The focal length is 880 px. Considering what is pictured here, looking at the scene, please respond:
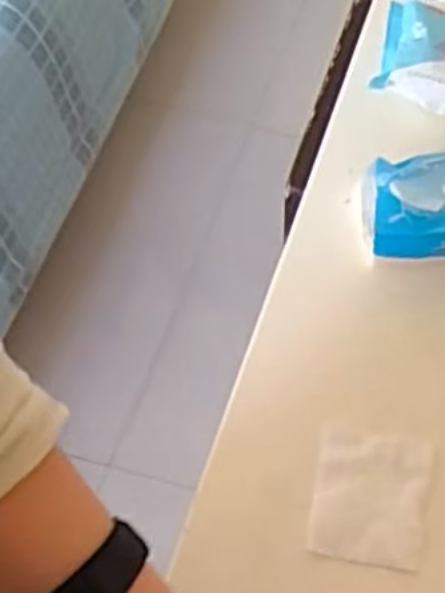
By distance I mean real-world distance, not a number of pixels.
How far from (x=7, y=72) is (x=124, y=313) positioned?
676mm

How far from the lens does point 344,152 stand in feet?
2.41

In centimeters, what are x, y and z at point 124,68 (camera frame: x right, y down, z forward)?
(-16.2, -38.1, 152.6)

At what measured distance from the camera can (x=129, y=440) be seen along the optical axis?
132.8cm

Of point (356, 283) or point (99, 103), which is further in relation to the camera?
point (99, 103)

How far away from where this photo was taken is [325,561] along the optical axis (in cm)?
56.3

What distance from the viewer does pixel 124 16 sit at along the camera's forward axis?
4.964 feet

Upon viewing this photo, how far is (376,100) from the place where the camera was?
2.458 ft

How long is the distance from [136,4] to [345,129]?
904 millimetres

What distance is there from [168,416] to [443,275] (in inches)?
28.25

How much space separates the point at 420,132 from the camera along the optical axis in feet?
2.49

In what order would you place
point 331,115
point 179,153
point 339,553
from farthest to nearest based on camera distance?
point 179,153, point 331,115, point 339,553

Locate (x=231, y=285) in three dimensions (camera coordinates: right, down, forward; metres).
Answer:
(0.018, -0.021, 1.789)

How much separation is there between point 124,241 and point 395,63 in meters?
1.11

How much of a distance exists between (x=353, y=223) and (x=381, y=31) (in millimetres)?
182

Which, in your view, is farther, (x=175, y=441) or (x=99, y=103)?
(x=99, y=103)

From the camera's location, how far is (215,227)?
178.9cm

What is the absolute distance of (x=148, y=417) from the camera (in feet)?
4.36

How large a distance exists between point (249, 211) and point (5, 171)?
58.5cm

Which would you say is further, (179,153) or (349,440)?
(179,153)

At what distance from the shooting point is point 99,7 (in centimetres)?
144.6

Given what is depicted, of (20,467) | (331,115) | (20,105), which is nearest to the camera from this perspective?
(20,467)

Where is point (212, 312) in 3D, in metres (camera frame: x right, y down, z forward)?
(-0.020, 0.034, 1.819)
